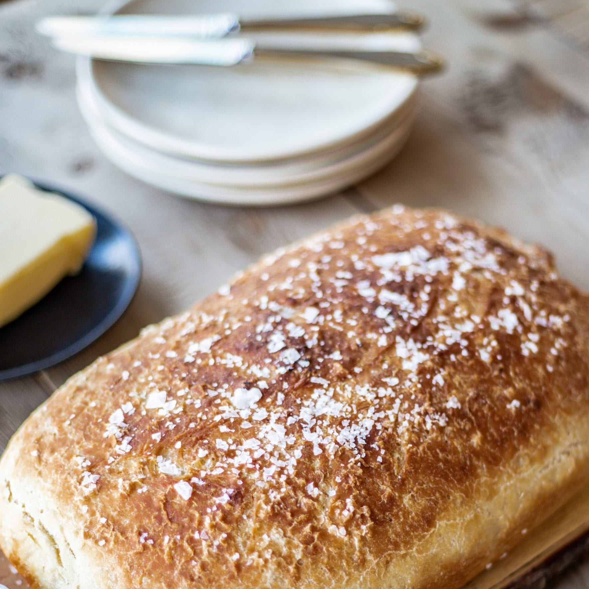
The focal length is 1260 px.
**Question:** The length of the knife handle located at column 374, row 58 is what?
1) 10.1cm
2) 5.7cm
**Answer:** 1

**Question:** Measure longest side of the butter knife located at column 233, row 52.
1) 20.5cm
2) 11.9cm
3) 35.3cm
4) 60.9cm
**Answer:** 1

